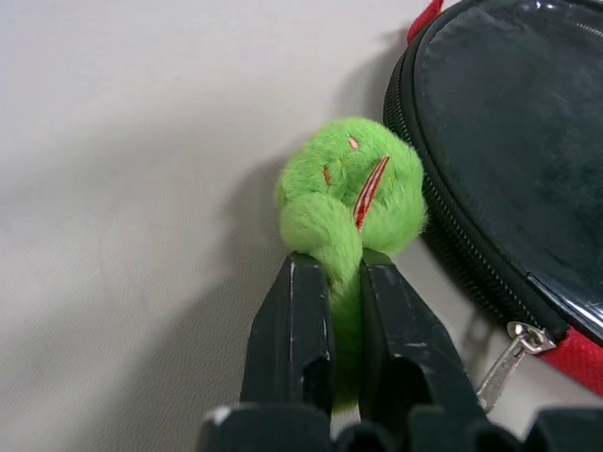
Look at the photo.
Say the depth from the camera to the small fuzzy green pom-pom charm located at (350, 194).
3.9 in
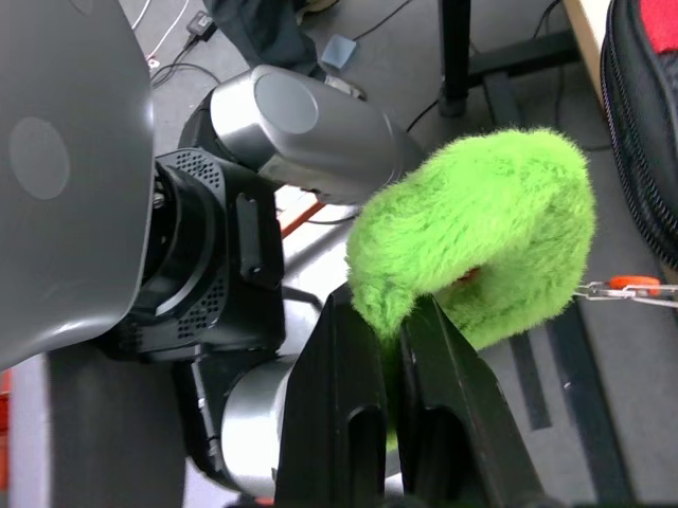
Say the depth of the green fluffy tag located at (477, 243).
2.9 in
